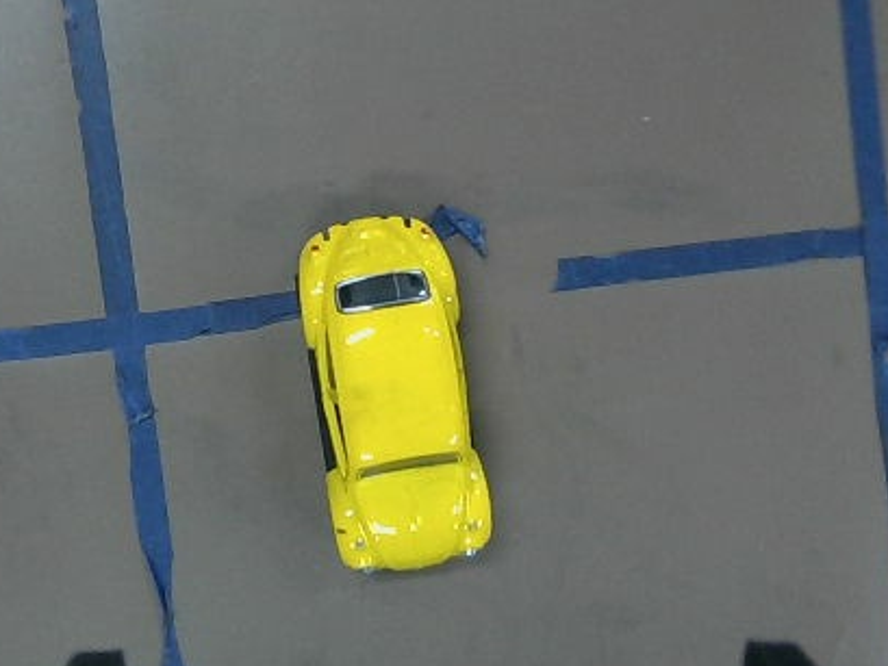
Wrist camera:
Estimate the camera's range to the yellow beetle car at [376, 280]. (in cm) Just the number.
28.5
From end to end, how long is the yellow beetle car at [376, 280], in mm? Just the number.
105
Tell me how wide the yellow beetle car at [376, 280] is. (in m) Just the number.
0.043
